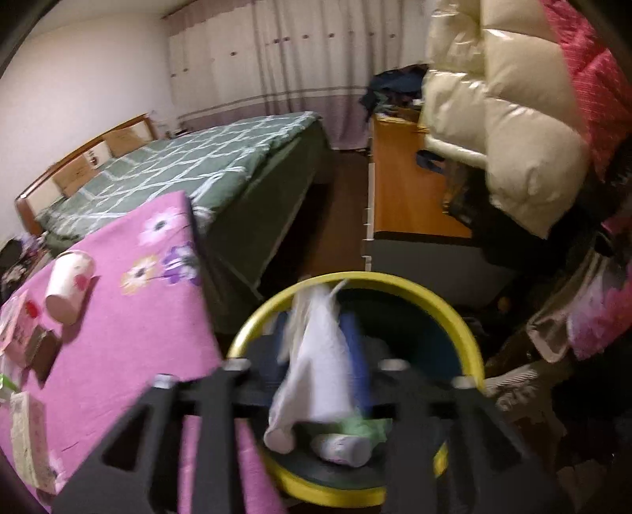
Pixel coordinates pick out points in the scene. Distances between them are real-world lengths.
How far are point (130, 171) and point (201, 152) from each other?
865 mm

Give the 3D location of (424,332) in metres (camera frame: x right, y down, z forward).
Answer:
(0.127, 0.083, 0.248)

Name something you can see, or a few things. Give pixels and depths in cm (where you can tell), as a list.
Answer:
- yellow-rimmed bin (462, 328): 20.1 cm
- white tissue (316, 356)
- pink table (130, 316): 19.1 cm

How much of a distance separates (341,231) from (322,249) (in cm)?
21.9

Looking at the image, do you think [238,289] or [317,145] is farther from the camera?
[317,145]

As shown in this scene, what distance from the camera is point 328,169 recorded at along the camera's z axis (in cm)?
217.7

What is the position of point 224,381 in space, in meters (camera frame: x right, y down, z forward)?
(-0.030, 0.040, 0.069)

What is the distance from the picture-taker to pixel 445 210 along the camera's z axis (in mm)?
561

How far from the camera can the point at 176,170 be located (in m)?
1.143

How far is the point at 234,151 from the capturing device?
1152 millimetres

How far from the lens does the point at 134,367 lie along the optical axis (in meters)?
0.150

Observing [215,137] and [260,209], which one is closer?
[260,209]

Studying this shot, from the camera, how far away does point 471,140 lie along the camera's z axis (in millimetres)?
231

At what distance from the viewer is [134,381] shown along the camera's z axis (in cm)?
14.1

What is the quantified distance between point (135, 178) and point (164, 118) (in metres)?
1.951

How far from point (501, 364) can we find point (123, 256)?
0.720m

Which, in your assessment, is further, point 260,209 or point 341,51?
point 341,51

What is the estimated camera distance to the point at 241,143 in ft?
4.101
